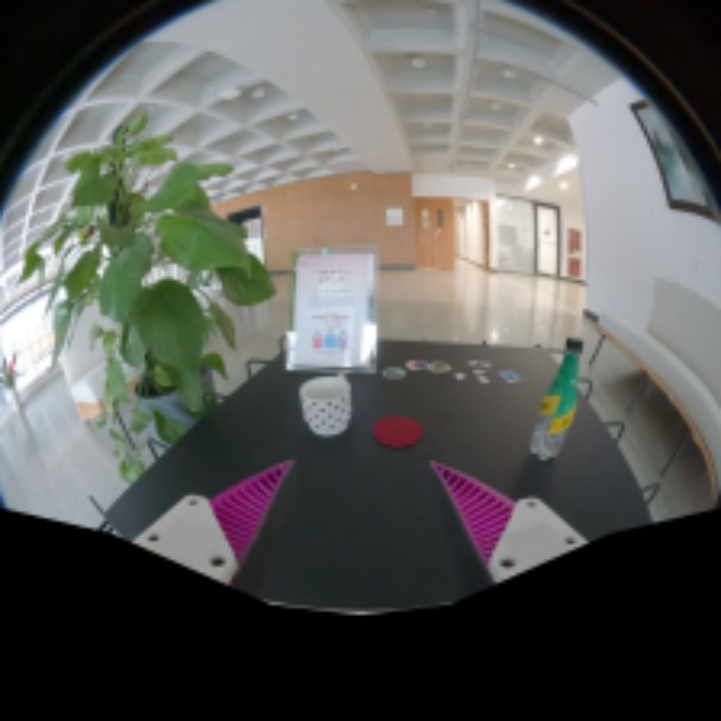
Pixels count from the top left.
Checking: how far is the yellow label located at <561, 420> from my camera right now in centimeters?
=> 34.5 cm
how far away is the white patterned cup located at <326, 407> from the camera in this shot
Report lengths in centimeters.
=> 46.3 cm
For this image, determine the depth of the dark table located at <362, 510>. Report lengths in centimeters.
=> 33.5 cm
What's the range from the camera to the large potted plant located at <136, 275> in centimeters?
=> 37.2 cm
